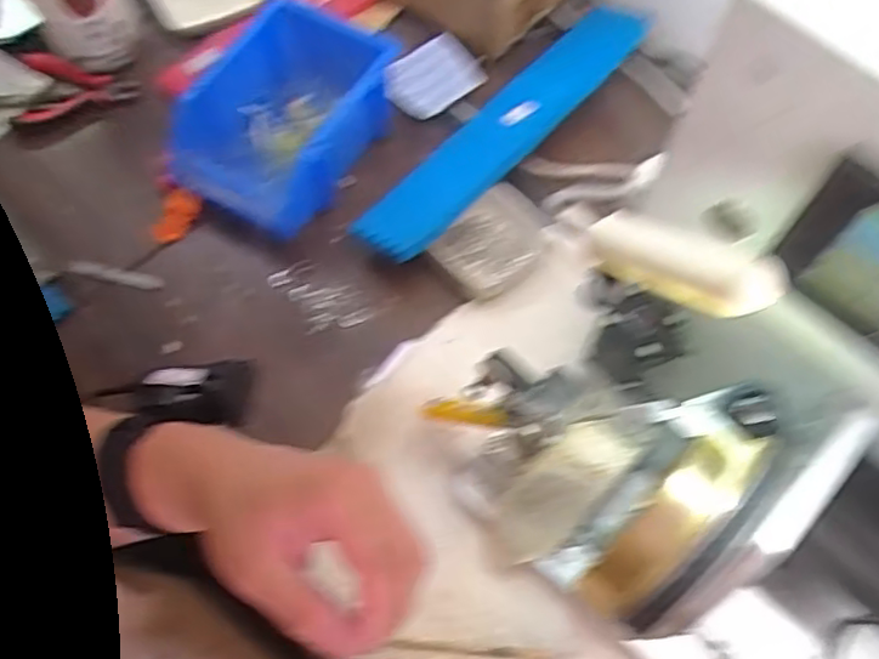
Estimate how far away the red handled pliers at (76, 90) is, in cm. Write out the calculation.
Edges: (13, 122), (139, 86)
Actual span across the line of sight: about 11.5 cm
Span in the image = sqrt((139 - 13)^2 + (122 - 86)^2) = 131 px
Focal length: about 740 px
Distance = focal length * actual span / span in the image = 740 * 11.5 / 131 = 65.0 cm
